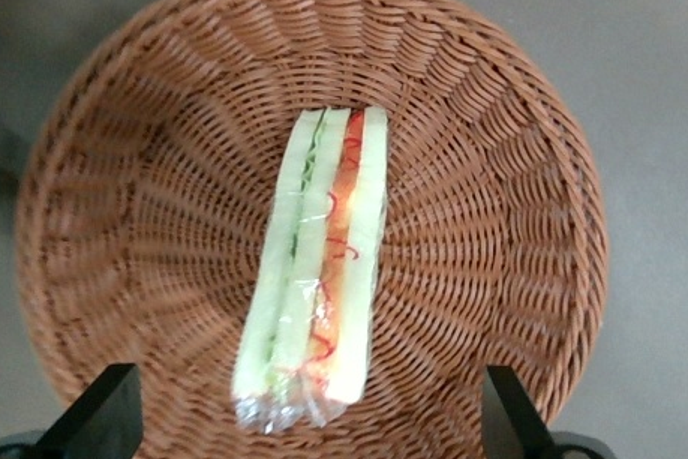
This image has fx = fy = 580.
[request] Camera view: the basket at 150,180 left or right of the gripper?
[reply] left
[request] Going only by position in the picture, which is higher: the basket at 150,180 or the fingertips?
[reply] the basket at 150,180
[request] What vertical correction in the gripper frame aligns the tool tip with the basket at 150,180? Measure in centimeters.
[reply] 2.9 centimeters up
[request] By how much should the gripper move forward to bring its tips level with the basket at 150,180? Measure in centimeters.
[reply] 16.7 centimeters
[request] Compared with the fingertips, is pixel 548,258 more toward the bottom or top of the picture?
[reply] top
